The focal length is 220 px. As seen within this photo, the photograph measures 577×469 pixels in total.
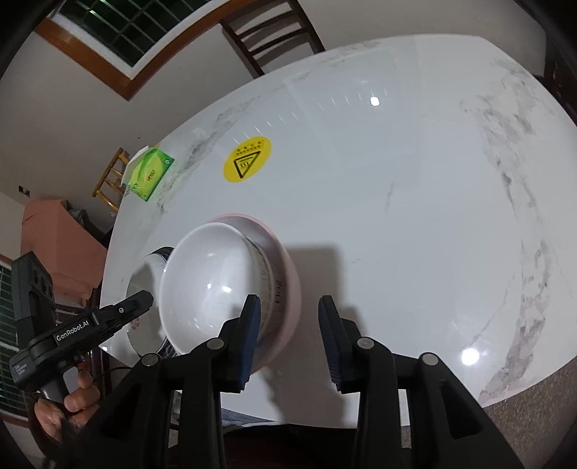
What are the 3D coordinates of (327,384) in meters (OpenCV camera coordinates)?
(0.040, 0.137, 0.186)

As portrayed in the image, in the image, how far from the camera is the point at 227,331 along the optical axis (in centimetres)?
9.2

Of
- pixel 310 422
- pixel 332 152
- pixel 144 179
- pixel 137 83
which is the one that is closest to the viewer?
pixel 310 422

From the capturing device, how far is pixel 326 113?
30.6 cm

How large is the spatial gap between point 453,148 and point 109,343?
82.8 centimetres

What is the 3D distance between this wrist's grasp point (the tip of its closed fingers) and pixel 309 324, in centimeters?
10.0

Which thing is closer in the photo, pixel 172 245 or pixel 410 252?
pixel 410 252

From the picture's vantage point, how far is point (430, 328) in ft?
0.53

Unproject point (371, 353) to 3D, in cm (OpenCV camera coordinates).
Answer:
(3.0, 3.9, 6.9)

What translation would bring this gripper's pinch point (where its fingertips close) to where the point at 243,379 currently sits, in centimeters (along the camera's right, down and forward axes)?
(-1.7, 1.2, -6.1)

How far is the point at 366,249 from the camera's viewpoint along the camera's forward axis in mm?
215

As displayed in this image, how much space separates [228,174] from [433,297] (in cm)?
34.6

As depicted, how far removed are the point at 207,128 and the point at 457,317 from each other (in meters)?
0.60

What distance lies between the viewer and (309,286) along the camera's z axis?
23.1 cm

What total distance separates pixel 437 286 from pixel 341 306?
0.321 feet

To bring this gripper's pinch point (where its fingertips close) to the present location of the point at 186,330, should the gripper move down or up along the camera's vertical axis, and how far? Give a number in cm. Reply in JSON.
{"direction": "down", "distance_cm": 4.3}

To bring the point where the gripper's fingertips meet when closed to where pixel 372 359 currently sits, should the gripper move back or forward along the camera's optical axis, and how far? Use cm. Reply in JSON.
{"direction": "back", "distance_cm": 6.4}

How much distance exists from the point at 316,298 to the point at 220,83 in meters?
1.19

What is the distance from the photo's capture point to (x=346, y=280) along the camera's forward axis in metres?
0.21

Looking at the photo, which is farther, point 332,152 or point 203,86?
point 203,86

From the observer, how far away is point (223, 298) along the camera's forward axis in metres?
0.21

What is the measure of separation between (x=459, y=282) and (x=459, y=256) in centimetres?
2.5

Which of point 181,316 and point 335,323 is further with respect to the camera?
point 181,316

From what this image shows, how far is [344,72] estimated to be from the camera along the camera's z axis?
32.9cm

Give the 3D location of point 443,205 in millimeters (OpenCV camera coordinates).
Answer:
(164, -43, 189)

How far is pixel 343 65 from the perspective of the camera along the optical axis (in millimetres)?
341

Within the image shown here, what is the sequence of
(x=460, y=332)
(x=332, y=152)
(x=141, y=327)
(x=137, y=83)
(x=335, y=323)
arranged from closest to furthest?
(x=335, y=323)
(x=460, y=332)
(x=332, y=152)
(x=141, y=327)
(x=137, y=83)
